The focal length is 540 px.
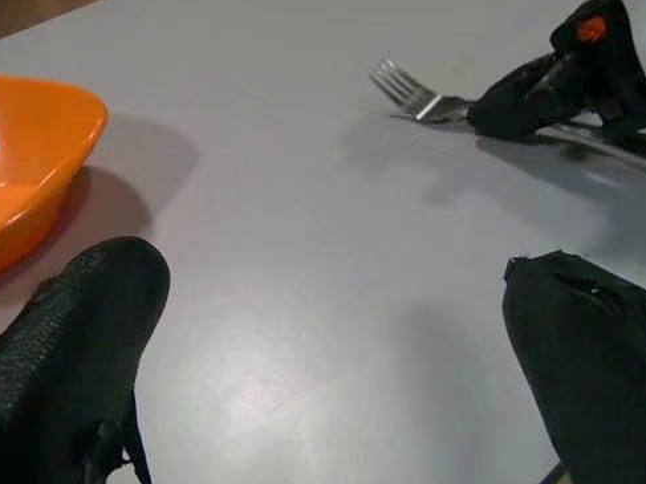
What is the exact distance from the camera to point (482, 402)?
20.3 centimetres

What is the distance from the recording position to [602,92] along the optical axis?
0.245 meters

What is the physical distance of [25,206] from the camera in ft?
0.770

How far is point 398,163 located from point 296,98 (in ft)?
0.356

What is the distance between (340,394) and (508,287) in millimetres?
125

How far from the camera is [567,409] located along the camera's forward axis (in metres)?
0.083

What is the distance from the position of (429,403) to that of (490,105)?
169 millimetres

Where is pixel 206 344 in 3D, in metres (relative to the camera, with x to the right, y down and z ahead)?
(-0.052, 0.045, 0.238)

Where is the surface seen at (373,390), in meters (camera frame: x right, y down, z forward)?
(0.019, 0.057, 0.212)

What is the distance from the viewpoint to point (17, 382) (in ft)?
0.190

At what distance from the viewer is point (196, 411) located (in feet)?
0.704

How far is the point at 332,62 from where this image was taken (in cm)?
40.7

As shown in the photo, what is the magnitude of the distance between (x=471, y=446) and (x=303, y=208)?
14.9cm

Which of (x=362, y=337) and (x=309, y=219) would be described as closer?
(x=362, y=337)

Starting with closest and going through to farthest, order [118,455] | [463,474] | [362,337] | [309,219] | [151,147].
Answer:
[118,455], [463,474], [362,337], [309,219], [151,147]

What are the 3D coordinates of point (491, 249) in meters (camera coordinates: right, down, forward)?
(0.077, 0.004, 0.253)

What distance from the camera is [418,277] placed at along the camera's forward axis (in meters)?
0.249

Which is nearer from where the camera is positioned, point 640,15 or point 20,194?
point 640,15

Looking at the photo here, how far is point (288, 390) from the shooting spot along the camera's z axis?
0.217 m

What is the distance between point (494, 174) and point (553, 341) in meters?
0.215

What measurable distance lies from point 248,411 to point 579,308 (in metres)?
0.158

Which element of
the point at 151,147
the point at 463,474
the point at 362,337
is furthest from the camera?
the point at 151,147

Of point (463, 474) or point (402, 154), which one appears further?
point (402, 154)
